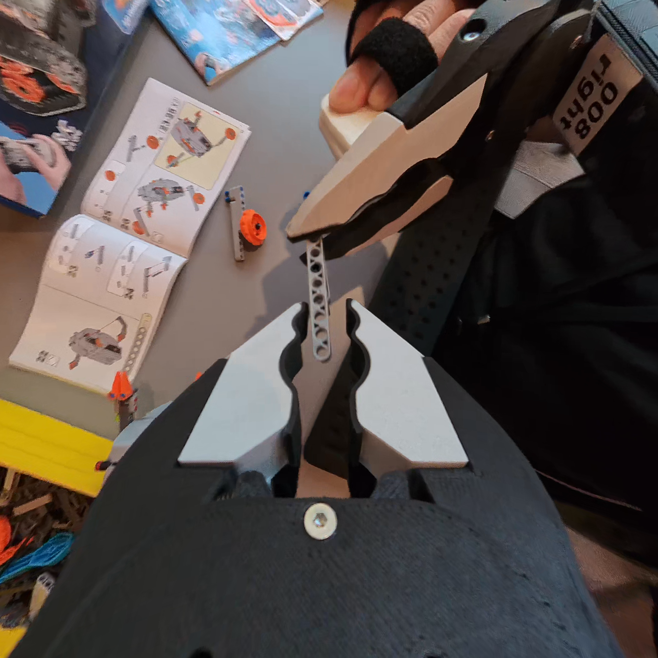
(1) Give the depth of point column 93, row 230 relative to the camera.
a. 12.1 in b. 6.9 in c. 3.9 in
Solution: a.
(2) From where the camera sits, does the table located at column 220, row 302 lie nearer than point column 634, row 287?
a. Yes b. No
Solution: b.
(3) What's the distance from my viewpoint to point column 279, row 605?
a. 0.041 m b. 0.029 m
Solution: a.
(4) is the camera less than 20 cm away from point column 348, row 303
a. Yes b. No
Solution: a.
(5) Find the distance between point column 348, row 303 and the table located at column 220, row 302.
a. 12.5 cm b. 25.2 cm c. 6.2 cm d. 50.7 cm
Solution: b.
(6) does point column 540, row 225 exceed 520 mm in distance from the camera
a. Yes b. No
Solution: b.
